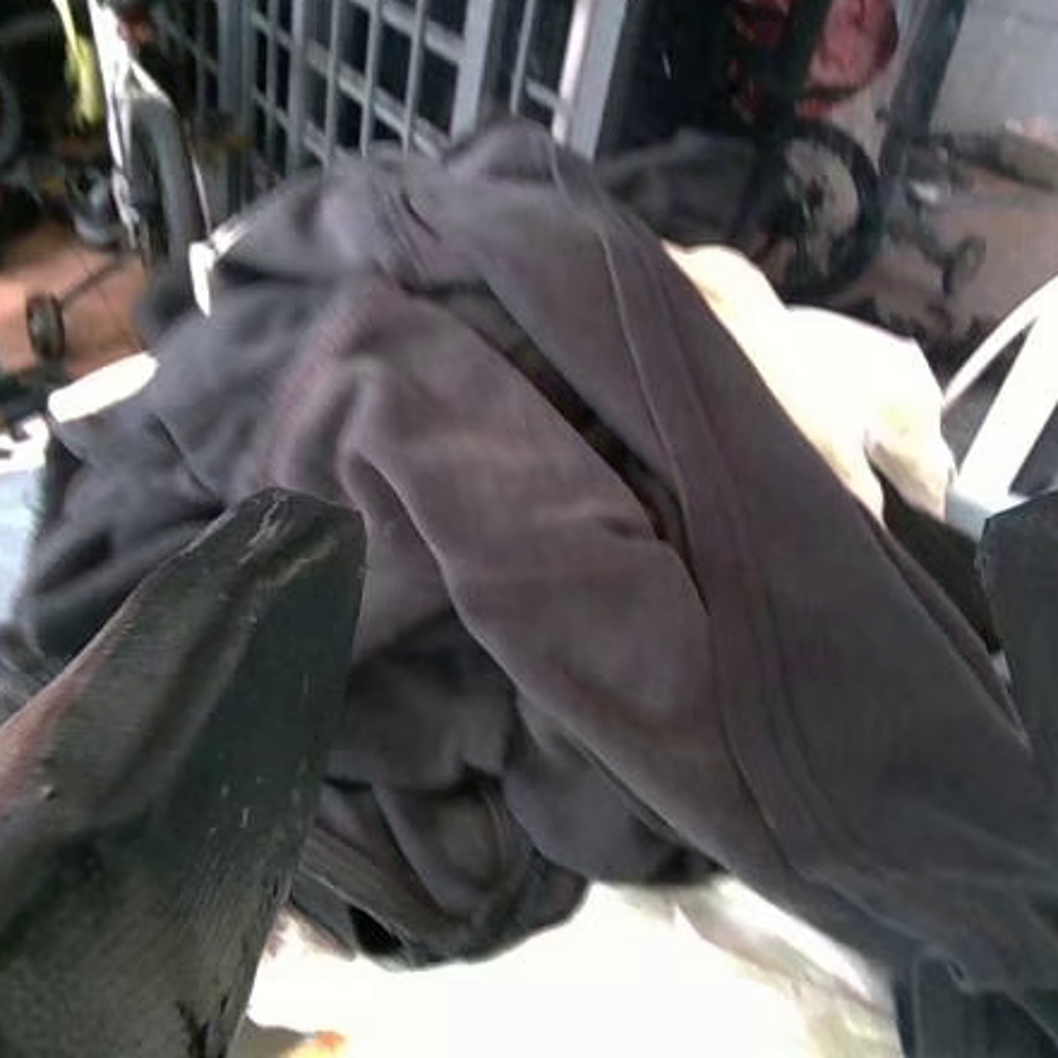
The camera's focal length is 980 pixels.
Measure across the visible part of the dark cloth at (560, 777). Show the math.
Actual size ≈ 16.7 cm
Opposite edges: (391, 957), (839, 482)
Size in pixels = √((839 − 391)² + (957 − 482)²) = 653 px
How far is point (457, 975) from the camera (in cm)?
25.3
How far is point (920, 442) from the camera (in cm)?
30.0
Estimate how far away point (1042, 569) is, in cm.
9.1
